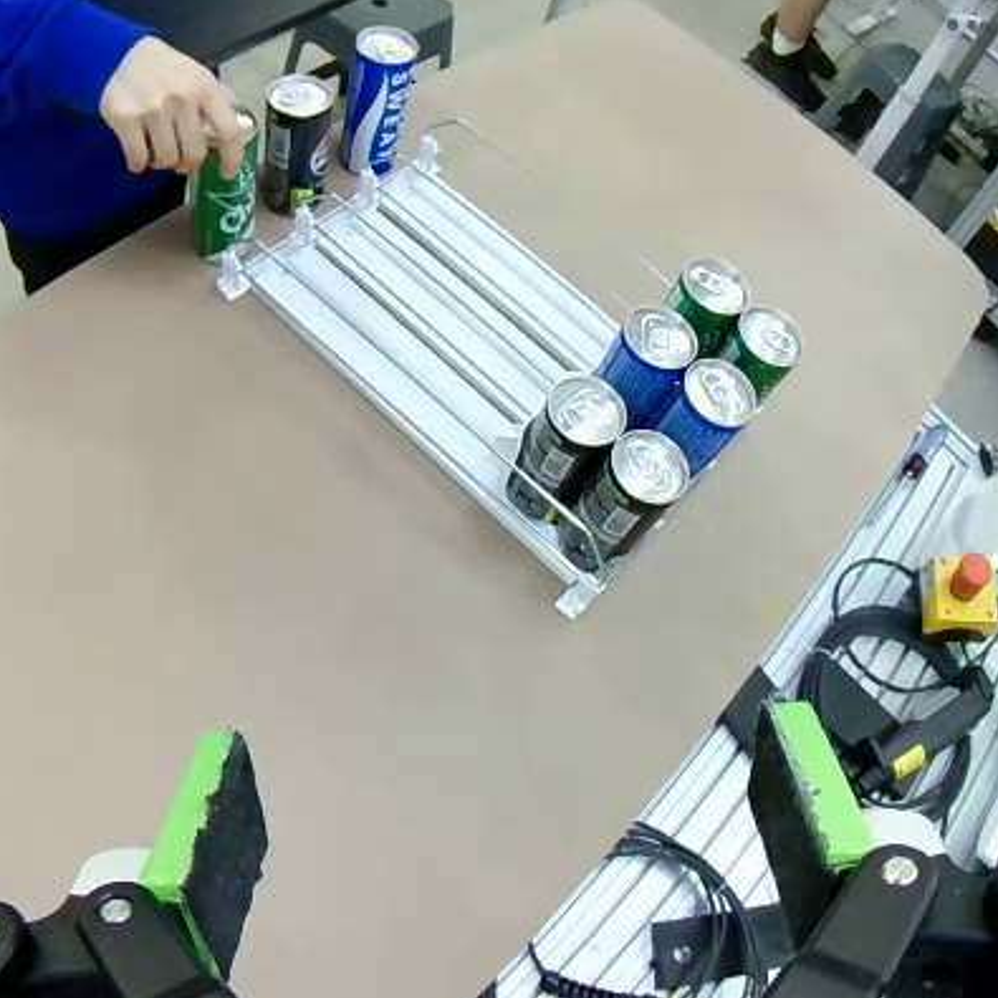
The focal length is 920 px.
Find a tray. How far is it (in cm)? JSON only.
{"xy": [428, 301], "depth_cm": 73.5}
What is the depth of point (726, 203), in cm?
88.0
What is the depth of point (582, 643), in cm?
63.1
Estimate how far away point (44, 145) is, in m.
0.767
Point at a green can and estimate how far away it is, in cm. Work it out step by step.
Pixel: (708, 294)
Opposite edges: (675, 288), (737, 323)
Span in pixels = sqrt((737 - 675)^2 + (323 - 288)^2) = 71 px
Physical span ≈ 5.0 cm
Depth = focal length * physical span / span in pixels = 920 * 5.0 / 71 = 64.8 cm
